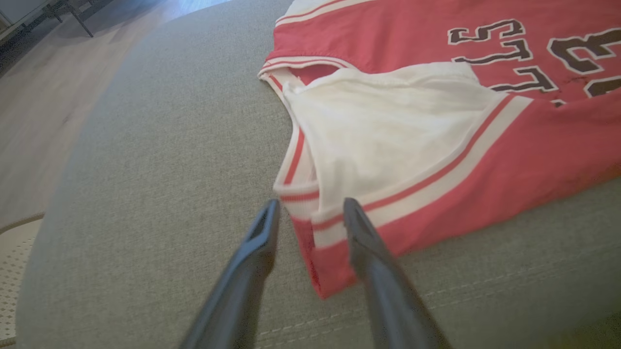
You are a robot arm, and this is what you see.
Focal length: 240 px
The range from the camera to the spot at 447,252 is 0.127 metres.
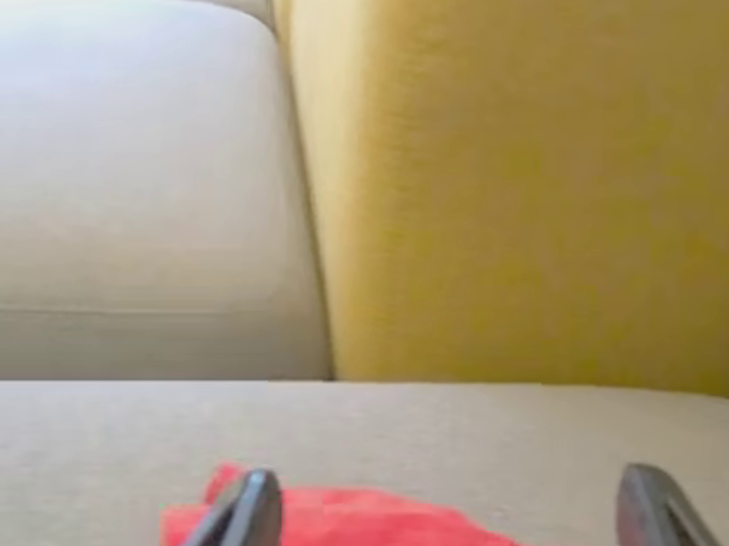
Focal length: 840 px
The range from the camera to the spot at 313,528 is 0.232 metres.
